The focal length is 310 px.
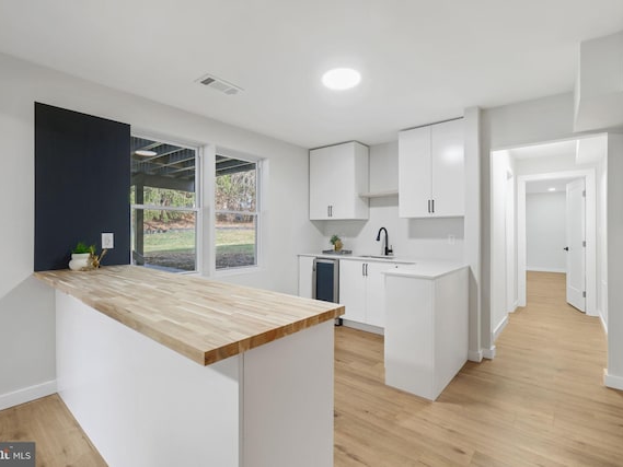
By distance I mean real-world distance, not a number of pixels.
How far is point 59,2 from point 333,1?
1496mm

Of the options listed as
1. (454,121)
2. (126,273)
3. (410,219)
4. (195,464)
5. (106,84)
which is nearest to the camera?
(195,464)

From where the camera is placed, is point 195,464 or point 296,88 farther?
point 296,88

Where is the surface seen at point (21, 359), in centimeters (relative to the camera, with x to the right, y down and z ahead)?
(-214, 93, 227)

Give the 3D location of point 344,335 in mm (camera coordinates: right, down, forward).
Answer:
(407, 1271, 3872)

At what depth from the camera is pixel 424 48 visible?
83.2 inches

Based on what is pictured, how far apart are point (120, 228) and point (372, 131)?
9.88 feet

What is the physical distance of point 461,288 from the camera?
2.94m

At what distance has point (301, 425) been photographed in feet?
3.63

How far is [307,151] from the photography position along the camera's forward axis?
473cm

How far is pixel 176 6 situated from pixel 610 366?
13.1 feet

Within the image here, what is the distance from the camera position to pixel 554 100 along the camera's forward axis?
279 centimetres

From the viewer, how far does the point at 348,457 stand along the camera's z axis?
1.76 m

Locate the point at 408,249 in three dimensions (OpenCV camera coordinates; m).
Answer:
(1.31, 0.22, 4.17)

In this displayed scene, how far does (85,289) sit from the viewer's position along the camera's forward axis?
1.64 m

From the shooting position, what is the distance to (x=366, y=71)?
2413mm

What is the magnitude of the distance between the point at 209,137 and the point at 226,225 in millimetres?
1046

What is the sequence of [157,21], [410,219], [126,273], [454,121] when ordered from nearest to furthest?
[157,21]
[126,273]
[454,121]
[410,219]

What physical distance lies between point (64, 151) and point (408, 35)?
269cm

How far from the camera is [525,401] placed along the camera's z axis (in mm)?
2334

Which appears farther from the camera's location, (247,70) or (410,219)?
(410,219)

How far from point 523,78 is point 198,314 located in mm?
2968

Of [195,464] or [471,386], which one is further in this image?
[471,386]
